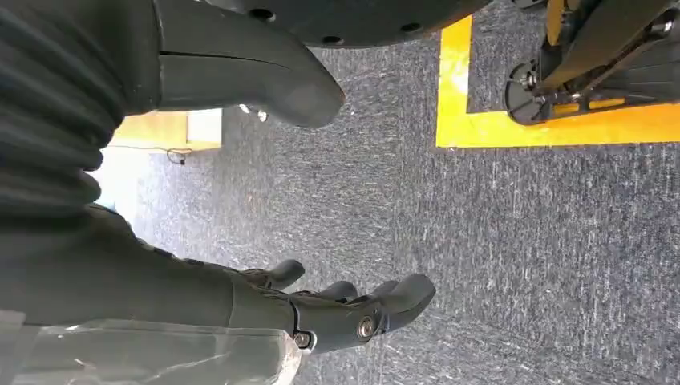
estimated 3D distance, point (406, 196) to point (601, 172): 0.33m
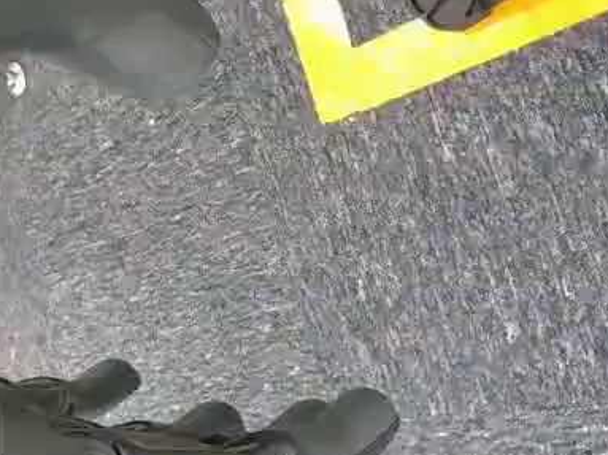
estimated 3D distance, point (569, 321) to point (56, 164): 0.68m
